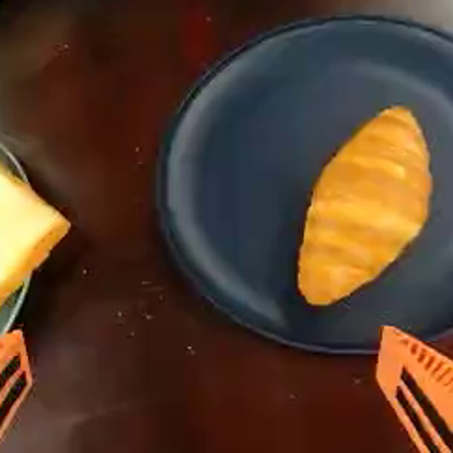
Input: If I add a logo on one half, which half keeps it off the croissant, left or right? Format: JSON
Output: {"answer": "left"}
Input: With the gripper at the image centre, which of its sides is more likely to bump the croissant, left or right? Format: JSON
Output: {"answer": "right"}
